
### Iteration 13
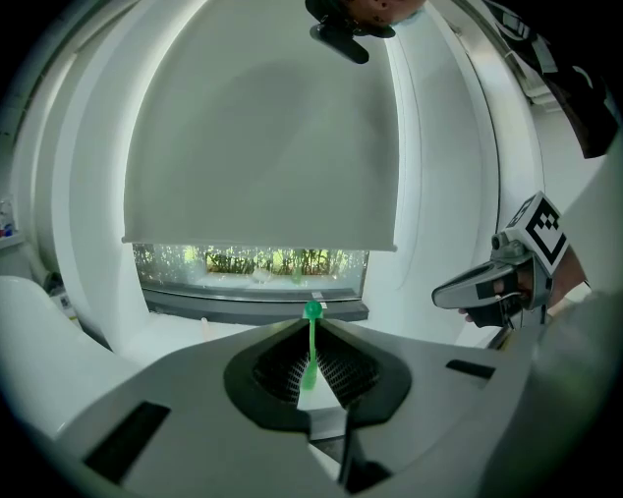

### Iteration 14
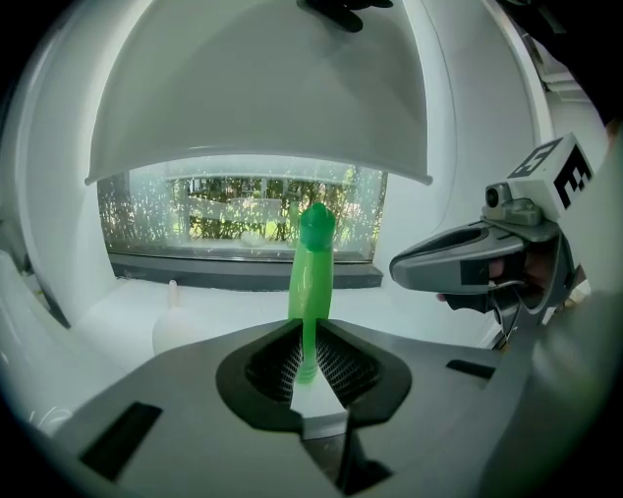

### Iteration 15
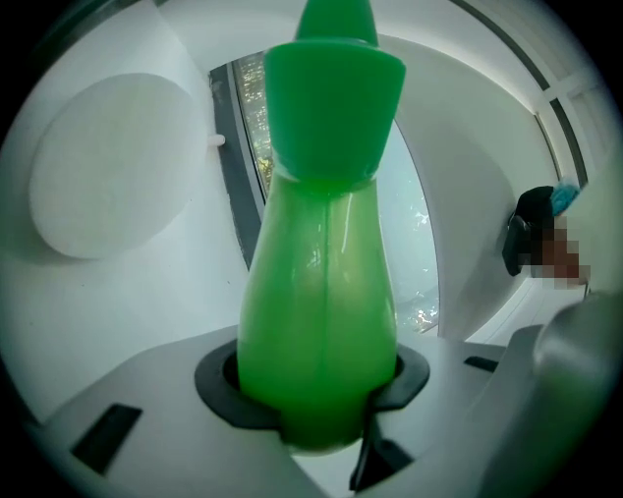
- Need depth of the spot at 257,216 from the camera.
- Roughly 27.3 centimetres
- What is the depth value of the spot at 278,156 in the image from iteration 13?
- Roughly 30.1 centimetres
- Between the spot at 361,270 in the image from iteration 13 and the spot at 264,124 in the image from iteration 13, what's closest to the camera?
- The spot at 264,124 in the image from iteration 13
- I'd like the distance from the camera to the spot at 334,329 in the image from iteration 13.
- Roughly 8.7 centimetres
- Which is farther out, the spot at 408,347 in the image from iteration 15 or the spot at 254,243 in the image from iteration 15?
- The spot at 254,243 in the image from iteration 15
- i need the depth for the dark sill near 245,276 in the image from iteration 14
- Roughly 37.3 centimetres
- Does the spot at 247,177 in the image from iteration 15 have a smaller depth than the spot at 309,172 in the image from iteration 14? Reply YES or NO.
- YES
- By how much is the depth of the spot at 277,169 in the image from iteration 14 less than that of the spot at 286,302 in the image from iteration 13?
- 16.6 centimetres
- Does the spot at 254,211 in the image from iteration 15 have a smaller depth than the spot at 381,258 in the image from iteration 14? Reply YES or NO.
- YES
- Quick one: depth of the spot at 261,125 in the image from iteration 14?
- Roughly 19.0 centimetres
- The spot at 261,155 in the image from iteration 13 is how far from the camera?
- Roughly 29.6 centimetres
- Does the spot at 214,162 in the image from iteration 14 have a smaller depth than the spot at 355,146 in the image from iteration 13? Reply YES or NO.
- NO
